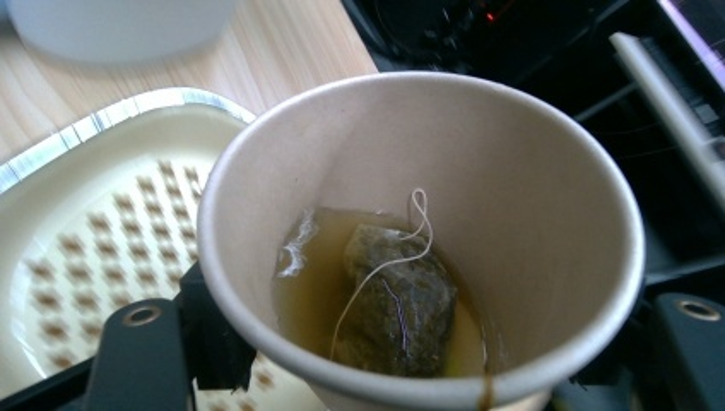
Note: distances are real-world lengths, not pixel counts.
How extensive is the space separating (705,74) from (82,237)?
190.6cm

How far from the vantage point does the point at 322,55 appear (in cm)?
44.3

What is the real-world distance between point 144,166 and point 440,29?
1826 mm

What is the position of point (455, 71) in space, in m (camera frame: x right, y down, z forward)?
(0.525, -0.749, 2.073)

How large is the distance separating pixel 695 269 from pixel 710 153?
606mm

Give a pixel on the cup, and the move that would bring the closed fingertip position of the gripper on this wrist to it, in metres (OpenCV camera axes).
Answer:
(419, 232), offset (0.015, 0.004, 0.039)

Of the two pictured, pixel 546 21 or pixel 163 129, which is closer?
pixel 163 129

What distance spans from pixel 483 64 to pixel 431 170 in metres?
1.937

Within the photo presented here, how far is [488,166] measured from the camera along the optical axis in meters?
0.110

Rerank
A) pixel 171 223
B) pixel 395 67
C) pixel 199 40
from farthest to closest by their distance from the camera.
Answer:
pixel 395 67 → pixel 199 40 → pixel 171 223

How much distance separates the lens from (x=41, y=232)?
0.431 feet

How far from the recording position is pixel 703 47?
133.6cm

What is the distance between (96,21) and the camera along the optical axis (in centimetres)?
24.5

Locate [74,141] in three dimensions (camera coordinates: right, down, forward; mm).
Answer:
(-104, -23, 133)

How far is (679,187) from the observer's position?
1.587 meters

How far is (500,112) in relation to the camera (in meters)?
0.097

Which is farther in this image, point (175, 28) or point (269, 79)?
point (269, 79)

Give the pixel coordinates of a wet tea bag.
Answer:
(397, 303)

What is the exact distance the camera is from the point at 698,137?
121.1cm
